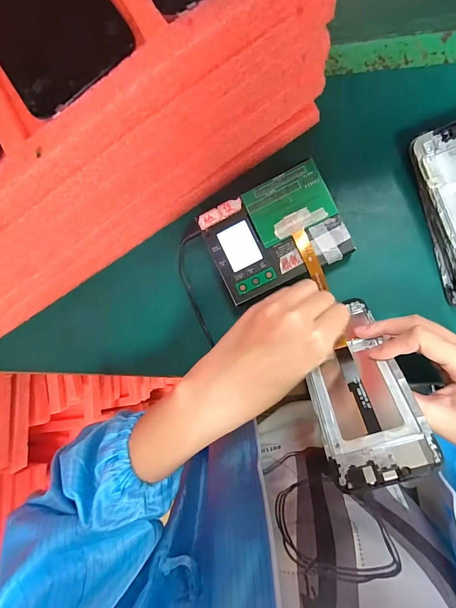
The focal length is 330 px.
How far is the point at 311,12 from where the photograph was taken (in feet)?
0.60

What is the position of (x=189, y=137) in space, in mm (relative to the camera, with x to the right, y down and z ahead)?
(-27, -125, 244)

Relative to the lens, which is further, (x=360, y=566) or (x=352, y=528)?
(x=352, y=528)

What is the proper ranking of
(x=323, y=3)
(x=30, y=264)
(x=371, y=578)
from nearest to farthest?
1. (x=323, y=3)
2. (x=371, y=578)
3. (x=30, y=264)

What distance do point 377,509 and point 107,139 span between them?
356 millimetres

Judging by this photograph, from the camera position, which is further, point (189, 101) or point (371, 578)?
point (371, 578)

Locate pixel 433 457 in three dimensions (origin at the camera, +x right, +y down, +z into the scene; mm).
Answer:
(137, 100, 209)

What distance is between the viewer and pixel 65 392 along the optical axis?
668 millimetres

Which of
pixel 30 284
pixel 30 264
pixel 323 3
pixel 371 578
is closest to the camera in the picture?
pixel 323 3

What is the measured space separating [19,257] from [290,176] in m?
0.24

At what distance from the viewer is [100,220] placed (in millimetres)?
295

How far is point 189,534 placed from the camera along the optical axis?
33.2cm

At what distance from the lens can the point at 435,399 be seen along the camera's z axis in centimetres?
24.3

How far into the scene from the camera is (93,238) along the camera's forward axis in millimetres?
313

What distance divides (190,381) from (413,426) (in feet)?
0.53

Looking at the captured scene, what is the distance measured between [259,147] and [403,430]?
0.27m

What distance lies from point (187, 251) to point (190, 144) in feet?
0.41

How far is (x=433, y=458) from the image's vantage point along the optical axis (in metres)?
0.21

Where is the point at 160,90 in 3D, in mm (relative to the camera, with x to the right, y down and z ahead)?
(-37, -122, 186)

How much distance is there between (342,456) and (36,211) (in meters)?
0.27

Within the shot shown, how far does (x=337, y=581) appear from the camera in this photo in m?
0.23

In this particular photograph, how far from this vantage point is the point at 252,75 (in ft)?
0.69

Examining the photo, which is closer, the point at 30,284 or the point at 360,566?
the point at 360,566
